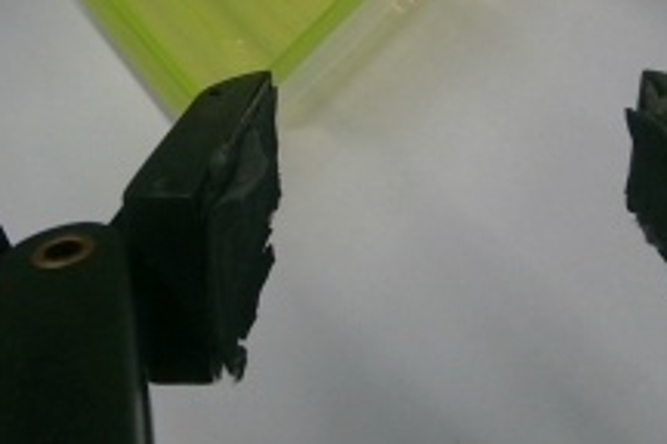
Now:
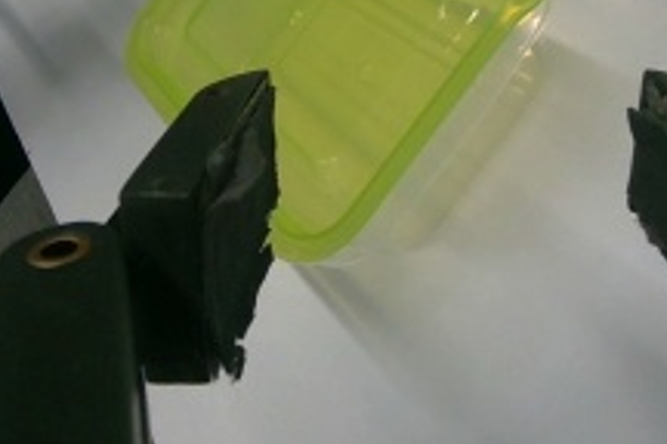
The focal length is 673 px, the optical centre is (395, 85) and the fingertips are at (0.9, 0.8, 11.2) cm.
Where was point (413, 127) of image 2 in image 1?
[310, 28]
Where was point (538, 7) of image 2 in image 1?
out of view
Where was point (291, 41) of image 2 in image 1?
out of view
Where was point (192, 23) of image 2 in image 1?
out of view
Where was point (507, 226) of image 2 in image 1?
[381, 119]
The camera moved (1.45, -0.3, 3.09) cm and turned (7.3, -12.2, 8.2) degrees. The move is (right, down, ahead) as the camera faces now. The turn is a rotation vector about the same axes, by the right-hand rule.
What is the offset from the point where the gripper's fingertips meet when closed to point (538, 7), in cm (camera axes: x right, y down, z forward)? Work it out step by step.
Match in image 1: out of view, so can't triangulate
Depth ~ 17.3 cm
Right of the camera = (x - centre x) * depth / focal length = (538 - 395) * 17.3 / 673 = 3.7 cm
Down from the camera = (y - centre y) * depth / focal length = (7 - 85) * 17.3 / 673 = -2.0 cm
From the fingertips = (right, down, depth) - fingertips = (3.7, -2.0, 17.3) - (0.9, 0.8, 11.2) = (2.8, -2.8, 6.1) cm
Is that point where the fingertips would close? no
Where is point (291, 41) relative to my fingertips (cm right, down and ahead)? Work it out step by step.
Match in image 1: out of view, so can't triangulate
Depth ~ 27.3 cm
Right of the camera = (x - centre x) * depth / focal length = (291 - 395) * 27.3 / 673 = -4.2 cm
Down from the camera = (y - centre y) * depth / focal length = (41 - 85) * 27.3 / 673 = -1.8 cm
From the fingertips = (right, down, depth) - fingertips = (-4.2, -1.8, 27.3) - (0.9, 0.8, 11.2) = (-5.1, -2.6, 16.1) cm
Is that point where the fingertips would close? no
